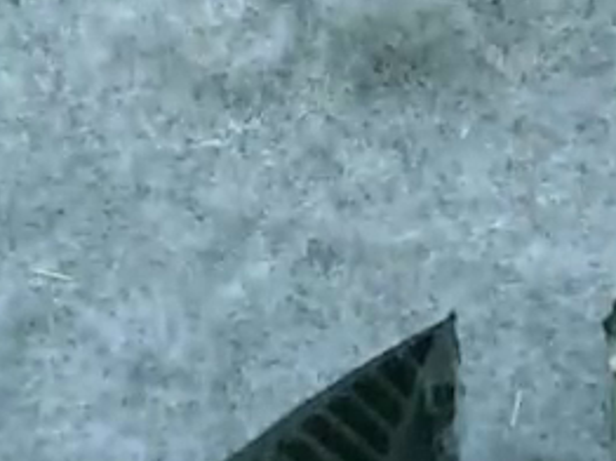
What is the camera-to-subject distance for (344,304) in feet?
0.464

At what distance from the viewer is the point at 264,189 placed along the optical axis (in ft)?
0.477

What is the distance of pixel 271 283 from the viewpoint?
0.476 feet

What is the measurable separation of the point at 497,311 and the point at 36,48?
0.247 ft

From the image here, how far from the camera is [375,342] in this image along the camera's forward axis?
140mm

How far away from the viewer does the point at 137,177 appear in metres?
0.152

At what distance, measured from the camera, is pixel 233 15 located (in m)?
0.147

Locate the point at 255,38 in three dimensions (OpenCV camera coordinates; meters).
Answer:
(-0.007, -0.026, 0.146)

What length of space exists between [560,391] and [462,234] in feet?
0.078

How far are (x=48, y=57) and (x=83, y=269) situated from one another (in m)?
0.030

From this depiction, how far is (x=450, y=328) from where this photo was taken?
0.131m

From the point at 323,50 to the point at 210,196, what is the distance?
2.5cm

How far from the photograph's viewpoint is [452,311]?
136 millimetres

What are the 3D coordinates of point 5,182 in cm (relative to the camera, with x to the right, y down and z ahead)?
(-4.2, -0.7, 15.9)

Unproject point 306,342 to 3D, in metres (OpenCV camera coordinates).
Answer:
(0.000, 0.015, 0.143)

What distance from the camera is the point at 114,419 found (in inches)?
6.01

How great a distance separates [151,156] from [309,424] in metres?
0.054
